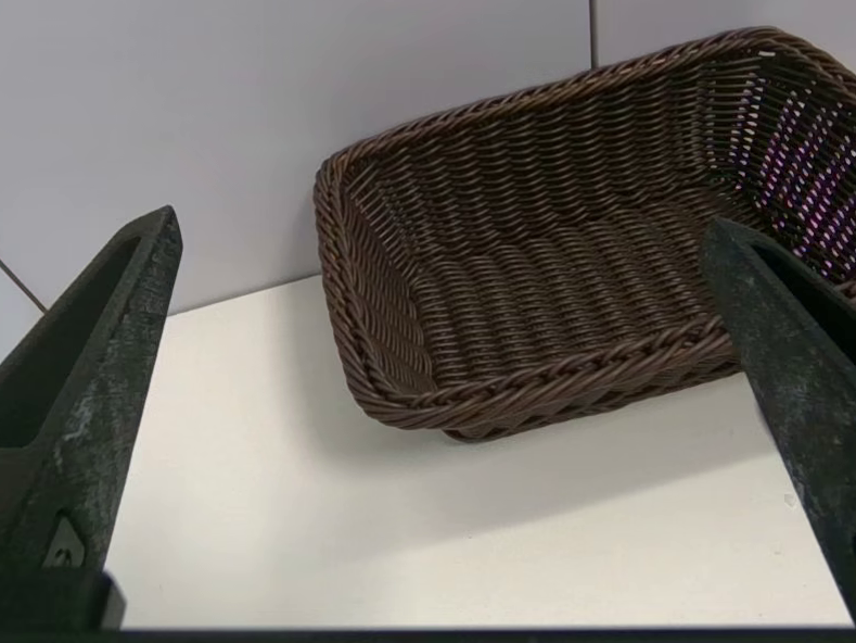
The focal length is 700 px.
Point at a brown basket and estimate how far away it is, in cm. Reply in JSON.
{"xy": [518, 212], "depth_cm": 46.2}
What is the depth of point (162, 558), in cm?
39.4
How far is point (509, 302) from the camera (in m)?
0.437
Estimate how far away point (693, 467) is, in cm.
35.4
